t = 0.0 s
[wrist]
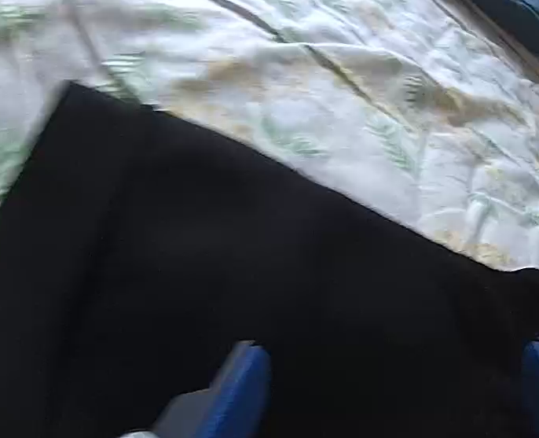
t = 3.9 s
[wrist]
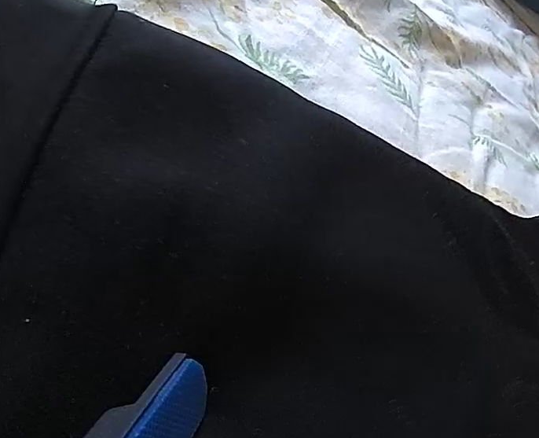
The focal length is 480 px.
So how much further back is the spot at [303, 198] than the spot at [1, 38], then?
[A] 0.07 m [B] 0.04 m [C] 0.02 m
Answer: [B] 0.04 m
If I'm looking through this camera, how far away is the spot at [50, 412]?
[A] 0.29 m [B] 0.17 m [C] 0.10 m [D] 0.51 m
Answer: [C] 0.10 m
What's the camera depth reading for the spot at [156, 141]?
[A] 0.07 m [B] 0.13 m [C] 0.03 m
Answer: [B] 0.13 m
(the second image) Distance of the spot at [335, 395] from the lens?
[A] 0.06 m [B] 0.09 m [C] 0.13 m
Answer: [C] 0.13 m
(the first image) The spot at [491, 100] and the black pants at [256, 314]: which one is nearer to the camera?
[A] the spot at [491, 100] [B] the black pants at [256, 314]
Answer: [B] the black pants at [256, 314]
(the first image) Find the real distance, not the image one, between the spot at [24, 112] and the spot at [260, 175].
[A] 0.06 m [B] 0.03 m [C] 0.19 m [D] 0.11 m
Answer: [D] 0.11 m
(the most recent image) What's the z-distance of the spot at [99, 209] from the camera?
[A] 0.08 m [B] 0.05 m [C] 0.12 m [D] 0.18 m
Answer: [C] 0.12 m
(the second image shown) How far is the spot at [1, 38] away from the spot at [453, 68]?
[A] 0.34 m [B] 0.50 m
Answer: [A] 0.34 m
